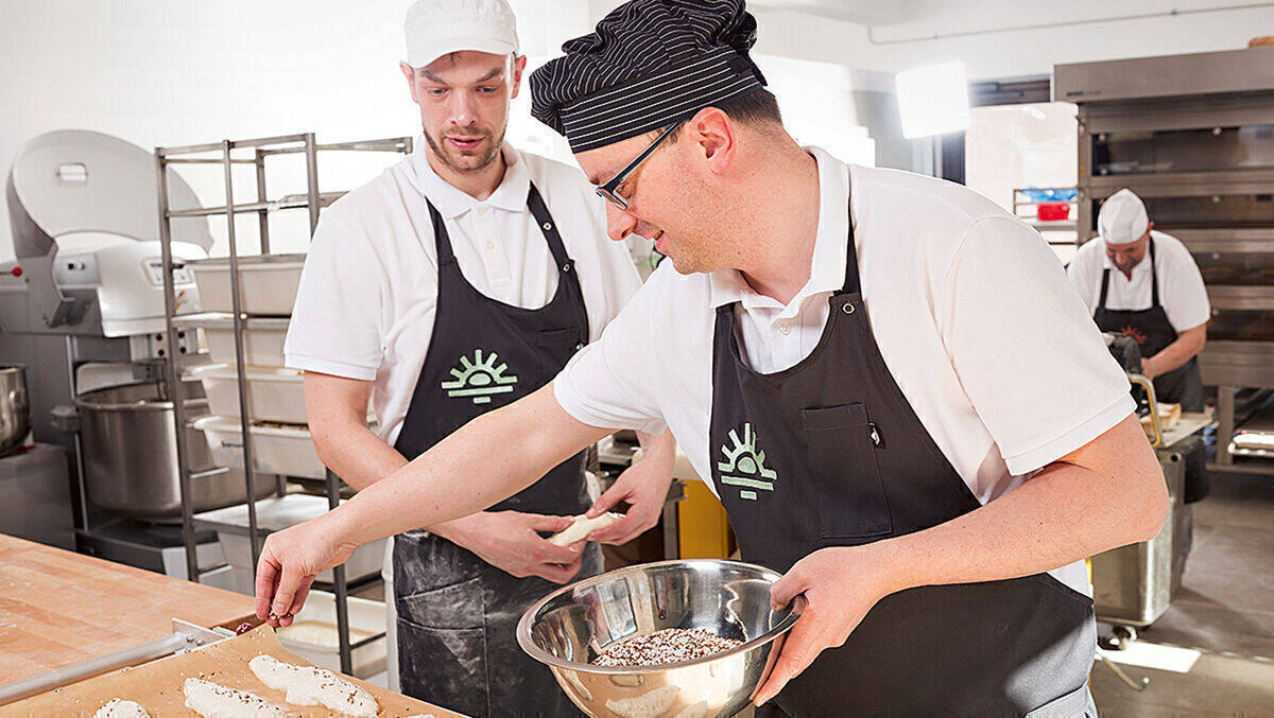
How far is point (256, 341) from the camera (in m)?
3.031
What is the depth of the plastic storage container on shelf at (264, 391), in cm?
301.8
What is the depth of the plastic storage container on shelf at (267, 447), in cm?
306.4
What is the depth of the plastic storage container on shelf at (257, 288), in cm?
298.8
